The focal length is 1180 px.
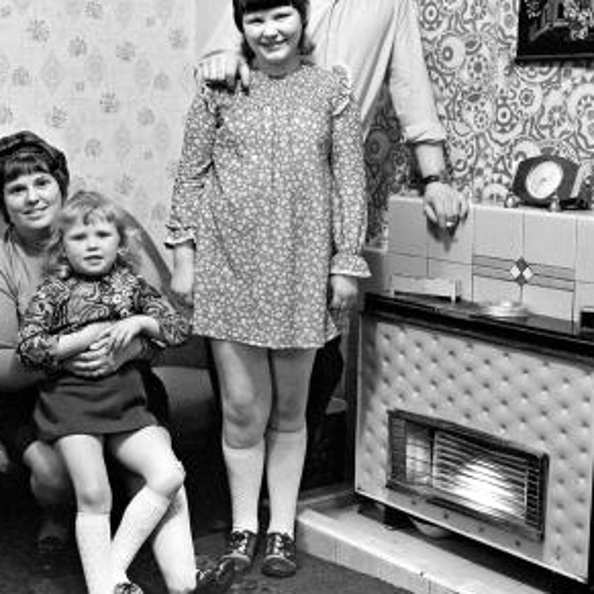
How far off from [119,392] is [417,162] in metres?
1.08

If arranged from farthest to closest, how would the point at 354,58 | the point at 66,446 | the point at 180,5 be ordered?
the point at 180,5, the point at 354,58, the point at 66,446

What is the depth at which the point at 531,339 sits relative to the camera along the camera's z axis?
2726 millimetres

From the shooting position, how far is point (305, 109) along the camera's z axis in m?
2.82

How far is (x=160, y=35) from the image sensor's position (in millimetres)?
3997

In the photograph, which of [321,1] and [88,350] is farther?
[321,1]

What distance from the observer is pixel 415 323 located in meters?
3.02

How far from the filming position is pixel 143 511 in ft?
8.47

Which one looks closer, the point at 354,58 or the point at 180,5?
the point at 354,58

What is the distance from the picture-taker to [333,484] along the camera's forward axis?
349 cm

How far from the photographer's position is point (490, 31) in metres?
3.20

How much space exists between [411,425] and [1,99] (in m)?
1.64

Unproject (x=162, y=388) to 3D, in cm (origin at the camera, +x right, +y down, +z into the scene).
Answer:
(-33, 23, 290)

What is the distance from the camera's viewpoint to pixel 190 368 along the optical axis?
3.44 meters

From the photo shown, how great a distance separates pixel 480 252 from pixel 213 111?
0.76 metres

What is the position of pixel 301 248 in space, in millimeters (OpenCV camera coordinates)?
(9, -117, 2814)

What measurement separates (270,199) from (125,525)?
825mm

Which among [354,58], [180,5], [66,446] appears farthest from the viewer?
[180,5]

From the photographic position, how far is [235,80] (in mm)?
2863

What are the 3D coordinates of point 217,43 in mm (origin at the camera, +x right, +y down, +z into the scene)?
(-209, -664, 3071)

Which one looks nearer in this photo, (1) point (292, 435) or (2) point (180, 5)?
(1) point (292, 435)

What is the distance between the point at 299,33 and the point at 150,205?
1377mm

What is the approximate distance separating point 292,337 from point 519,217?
63 centimetres
